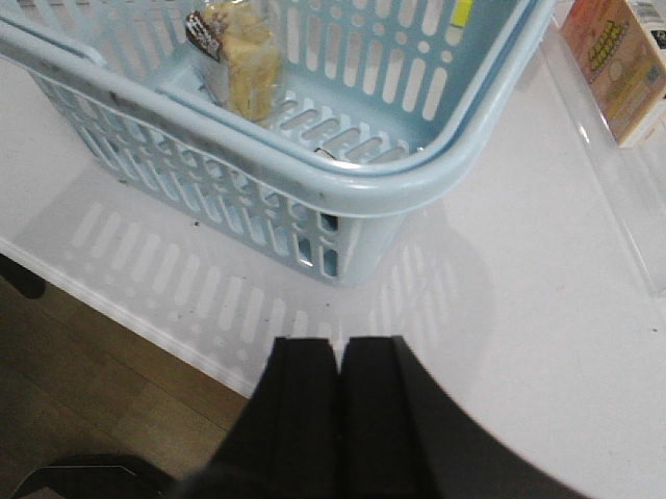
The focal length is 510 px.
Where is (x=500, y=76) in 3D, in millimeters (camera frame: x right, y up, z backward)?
(80, 75, -242)

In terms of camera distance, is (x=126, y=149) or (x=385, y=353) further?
(x=126, y=149)

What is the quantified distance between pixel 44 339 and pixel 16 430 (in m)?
0.198

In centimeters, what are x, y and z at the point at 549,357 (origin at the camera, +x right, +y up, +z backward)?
(15.7, -8.5, -36.8)

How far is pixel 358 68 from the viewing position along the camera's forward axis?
16.92 inches

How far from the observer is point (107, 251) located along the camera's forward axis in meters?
0.398

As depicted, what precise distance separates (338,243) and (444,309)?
0.404 ft

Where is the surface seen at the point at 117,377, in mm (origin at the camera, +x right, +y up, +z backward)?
(-470, -310, -1141)

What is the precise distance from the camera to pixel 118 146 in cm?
35.3

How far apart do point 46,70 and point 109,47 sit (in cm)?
17.6

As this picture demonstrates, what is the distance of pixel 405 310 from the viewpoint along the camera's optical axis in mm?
382

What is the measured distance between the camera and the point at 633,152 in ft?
1.506

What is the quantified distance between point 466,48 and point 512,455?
33.9 centimetres

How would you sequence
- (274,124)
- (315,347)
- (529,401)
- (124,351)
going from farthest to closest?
(124,351), (274,124), (529,401), (315,347)

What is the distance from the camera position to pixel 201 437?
3.574 ft

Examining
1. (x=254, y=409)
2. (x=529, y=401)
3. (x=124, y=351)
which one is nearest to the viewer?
(x=254, y=409)

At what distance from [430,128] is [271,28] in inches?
6.42

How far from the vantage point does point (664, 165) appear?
0.453m

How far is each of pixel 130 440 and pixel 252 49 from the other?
962 millimetres

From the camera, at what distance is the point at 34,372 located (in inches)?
45.10

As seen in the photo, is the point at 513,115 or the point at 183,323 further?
the point at 513,115

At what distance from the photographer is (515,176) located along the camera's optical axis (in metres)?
0.444
